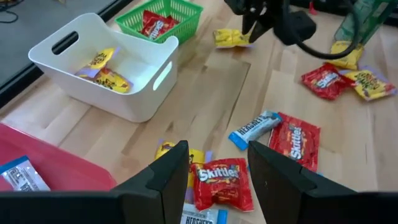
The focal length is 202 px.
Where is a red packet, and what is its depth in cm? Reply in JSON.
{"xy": [222, 181], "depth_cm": 25.3}
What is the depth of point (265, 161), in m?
0.083
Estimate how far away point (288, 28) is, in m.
0.282
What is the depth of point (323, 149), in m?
0.303
